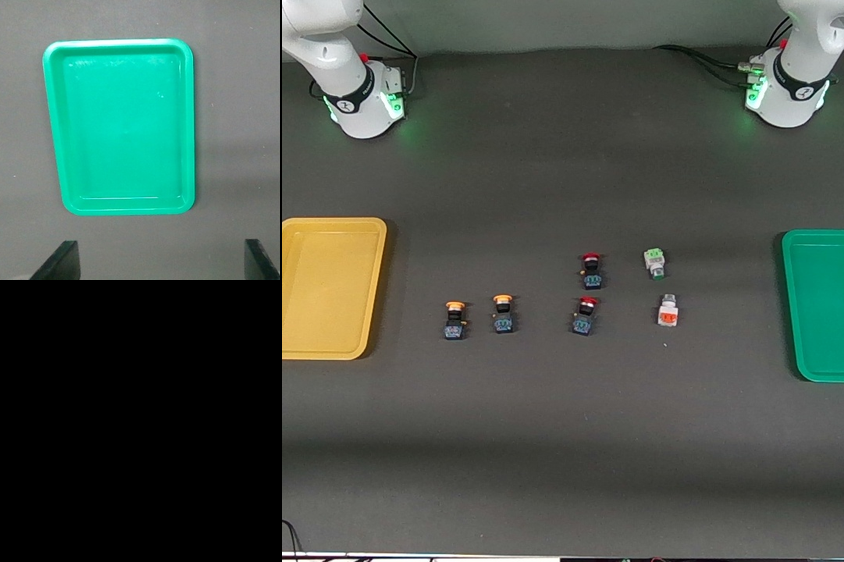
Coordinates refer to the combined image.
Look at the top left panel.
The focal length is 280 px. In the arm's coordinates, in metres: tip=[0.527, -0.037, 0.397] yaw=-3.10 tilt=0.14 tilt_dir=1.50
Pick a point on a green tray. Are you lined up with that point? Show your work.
Green tray: pixel (124, 126)
Where the gripper would land: (178, 136)
Gap right in the image ≈ -0.105 m
Gap up in the image ≈ 0.021 m
Image right, in the arm's axes = (cos(yaw), sin(yaw)) = (cos(-3.10), sin(-3.10)) = (-0.999, -0.042)
Image up, in the arm's axes = (-sin(yaw), cos(yaw)) = (0.042, -0.999)
Move = gap right × image right + gap up × image up = -0.105 × (-0.999, -0.042) + 0.021 × (0.042, -0.999) = (0.106, -0.017) m
New position = tip + move = (0.527, -0.037) + (0.106, -0.017) = (0.633, -0.054) m
Length of the move = √(0.106² + (-0.017)²) = 0.107 m
Lined up (within 0.02 m)? 0.107 ≥ 0.02, so no
